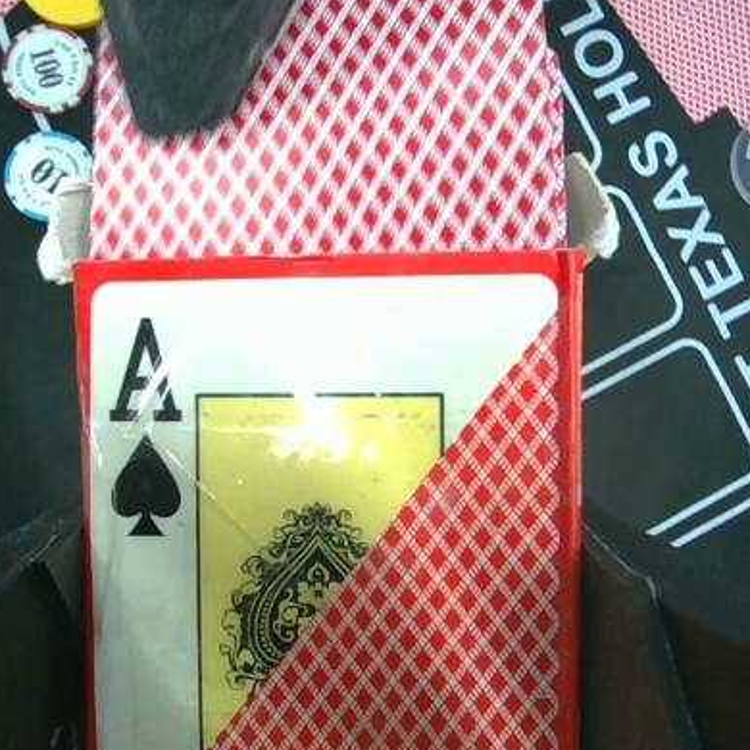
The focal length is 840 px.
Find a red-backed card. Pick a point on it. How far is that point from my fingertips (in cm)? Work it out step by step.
Where the fingertips would meet: at (331, 478), depth ≈ 14.9 cm
Red-backed card: at (331, 397), depth ≈ 10.4 cm
Ahead = object depth − fingertip depth = 10.4 − 14.9 = -4.5 cm
Right of the fingertips ≈ 0.1 cm
Down from the fingertips ≈ -1.6 cm
Distance = √(ahead² + right² + down²) = √((-4.5)² + 0.1² + (-1.6)²) = 4.8 cm
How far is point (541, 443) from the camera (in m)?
0.101
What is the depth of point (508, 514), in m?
0.101
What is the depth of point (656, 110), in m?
0.381
